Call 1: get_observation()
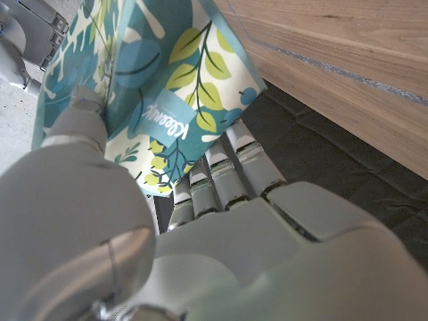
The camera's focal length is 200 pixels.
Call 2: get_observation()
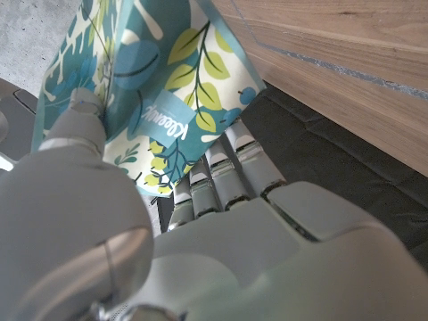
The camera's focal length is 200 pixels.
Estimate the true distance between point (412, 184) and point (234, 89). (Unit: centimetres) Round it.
56 centimetres
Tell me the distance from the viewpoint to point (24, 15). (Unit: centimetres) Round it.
60 centimetres
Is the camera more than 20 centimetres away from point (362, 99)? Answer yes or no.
yes
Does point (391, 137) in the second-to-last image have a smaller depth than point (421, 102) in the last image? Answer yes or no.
no
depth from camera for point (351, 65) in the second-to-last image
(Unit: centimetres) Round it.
37 centimetres
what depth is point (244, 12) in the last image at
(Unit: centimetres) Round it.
56 centimetres
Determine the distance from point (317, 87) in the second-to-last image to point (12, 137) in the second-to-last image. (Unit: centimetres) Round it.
113 centimetres
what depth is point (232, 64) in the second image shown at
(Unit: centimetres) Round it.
10 centimetres
